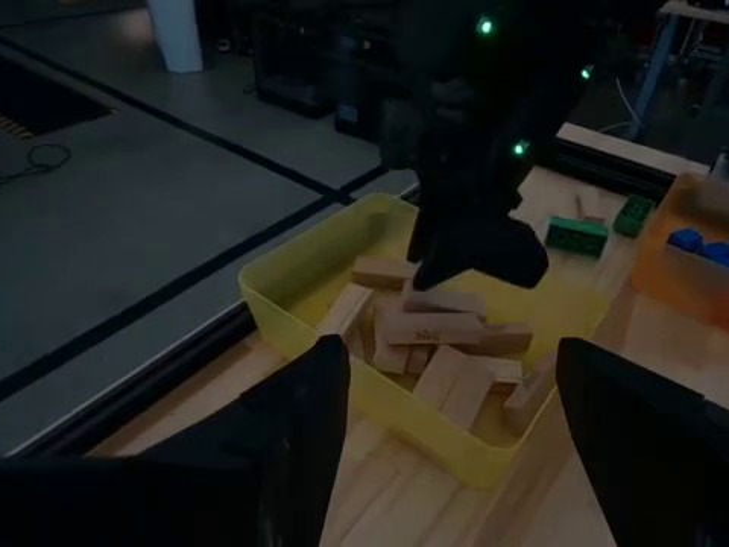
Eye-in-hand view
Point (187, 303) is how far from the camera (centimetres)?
174.8 cm, roughly.
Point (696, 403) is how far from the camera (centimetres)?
7.0 cm, roughly.
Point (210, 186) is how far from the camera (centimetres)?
236.8 cm, roughly.
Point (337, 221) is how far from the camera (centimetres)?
47.7 cm, roughly.
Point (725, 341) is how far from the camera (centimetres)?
43.2 cm, roughly.
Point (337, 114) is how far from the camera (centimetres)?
280.9 cm, roughly.
